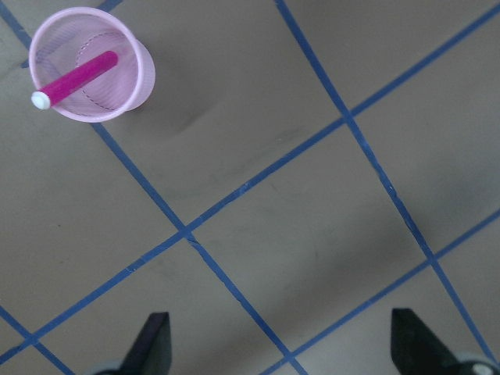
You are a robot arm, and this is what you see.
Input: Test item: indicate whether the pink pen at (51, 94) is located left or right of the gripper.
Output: My answer: left.
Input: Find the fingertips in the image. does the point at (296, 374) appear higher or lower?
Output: In the image, the point at (296, 374) appears lower than the fingertips.
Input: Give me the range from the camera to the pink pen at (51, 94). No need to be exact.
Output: The depth is 29 centimeters.
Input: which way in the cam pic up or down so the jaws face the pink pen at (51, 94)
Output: Needs to go up.
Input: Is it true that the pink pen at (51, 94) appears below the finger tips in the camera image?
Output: No.
